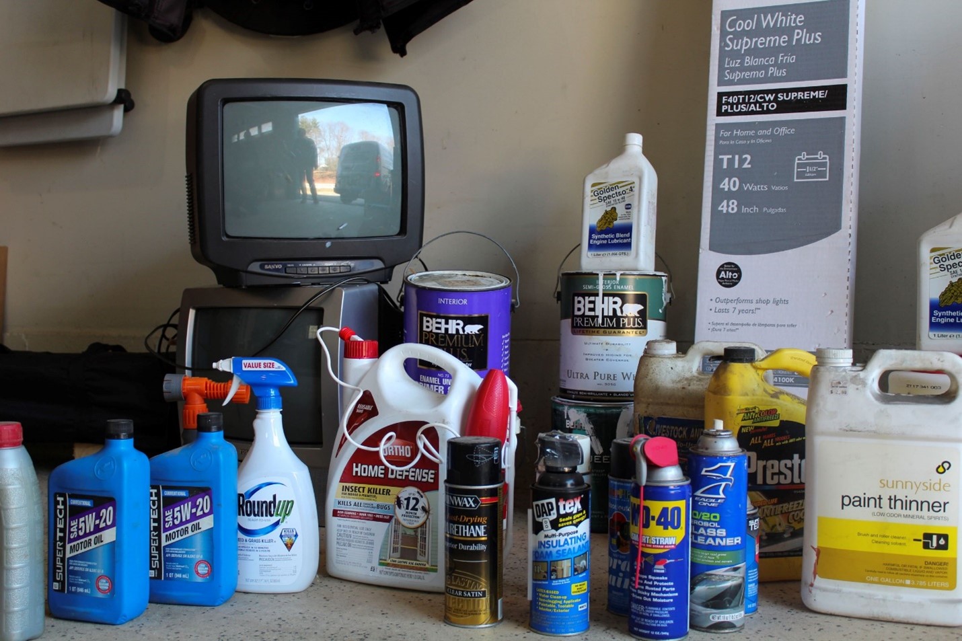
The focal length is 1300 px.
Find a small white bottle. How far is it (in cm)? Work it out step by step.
Pixel: (621, 212)
Endpoints: (612, 270), (631, 134)
Size in pixels = sqrt((631 - 612)^2 + (270 - 134)^2) = 137 px
Actual size ≈ 21.4 cm
Depth = focal length * actual size / size in pixels = 1300 * 21.4 / 137 = 203.1 cm
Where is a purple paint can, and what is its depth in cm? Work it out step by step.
Pixel: (458, 321)
Endpoints: (422, 384), (487, 272)
Size in pixels = sqrt((487 - 422)^2 + (384 - 272)^2) = 129 px
Actual size ≈ 19.2 cm
Depth = focal length * actual size / size in pixels = 1300 * 19.2 / 129 = 193.5 cm
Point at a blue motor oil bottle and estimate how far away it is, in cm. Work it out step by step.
Pixel: (99, 533)
Endpoints: (91, 621), (111, 421)
Size in pixels = sqrt((111 - 91)^2 + (621 - 421)^2) = 201 px
Actual size ≈ 23.8 cm
Depth = focal length * actual size / size in pixels = 1300 * 23.8 / 201 = 153.9 cm
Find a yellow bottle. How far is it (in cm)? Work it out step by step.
Pixel: (767, 446)
Endpoints: (749, 348), (790, 578)
Size in pixels = sqrt((790 - 749)^2 + (578 - 348)^2) = 234 px
Actual size ≈ 30.2 cm
Depth = focal length * actual size / size in pixels = 1300 * 30.2 / 234 = 167.8 cm
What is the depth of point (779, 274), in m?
1.991
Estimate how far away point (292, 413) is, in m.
1.953
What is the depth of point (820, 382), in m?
1.586
